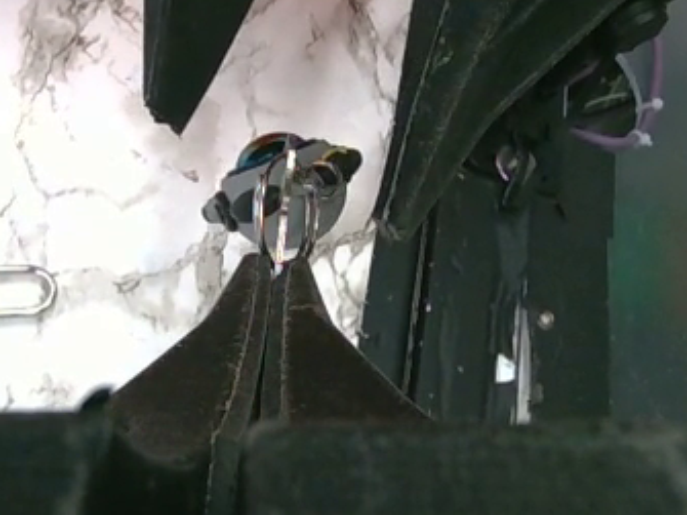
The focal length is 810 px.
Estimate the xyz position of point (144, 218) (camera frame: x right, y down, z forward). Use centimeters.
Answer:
(-10.1, -2.0, 40.3)

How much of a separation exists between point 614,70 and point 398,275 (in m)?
0.257

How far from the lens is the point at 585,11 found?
6.01 inches

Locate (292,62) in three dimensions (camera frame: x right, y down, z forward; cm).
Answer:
(-3.1, -11.7, 47.3)

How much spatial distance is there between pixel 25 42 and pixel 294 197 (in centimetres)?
31.8

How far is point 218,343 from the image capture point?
0.334ft

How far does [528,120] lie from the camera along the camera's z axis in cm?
52.2

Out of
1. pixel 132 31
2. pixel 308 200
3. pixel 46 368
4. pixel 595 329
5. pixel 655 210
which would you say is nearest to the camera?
pixel 308 200

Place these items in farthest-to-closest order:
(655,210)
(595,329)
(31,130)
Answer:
1. (655,210)
2. (595,329)
3. (31,130)

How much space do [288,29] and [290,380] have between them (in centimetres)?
41.9

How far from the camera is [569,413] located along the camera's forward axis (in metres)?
0.467

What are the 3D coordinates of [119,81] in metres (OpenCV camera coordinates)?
(-0.121, -0.095, 0.421)

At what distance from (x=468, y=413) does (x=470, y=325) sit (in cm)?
4.9

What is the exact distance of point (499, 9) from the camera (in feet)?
0.384

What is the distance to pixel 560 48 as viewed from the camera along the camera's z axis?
15.4 centimetres

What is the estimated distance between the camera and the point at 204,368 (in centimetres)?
9.4

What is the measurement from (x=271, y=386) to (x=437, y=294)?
37.6 cm

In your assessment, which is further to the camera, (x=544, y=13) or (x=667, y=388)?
(x=667, y=388)

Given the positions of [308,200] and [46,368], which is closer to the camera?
[308,200]

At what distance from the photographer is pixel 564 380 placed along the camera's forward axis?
47.3 cm

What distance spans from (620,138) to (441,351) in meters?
0.215

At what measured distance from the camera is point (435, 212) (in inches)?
18.85

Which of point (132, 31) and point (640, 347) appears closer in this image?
point (132, 31)
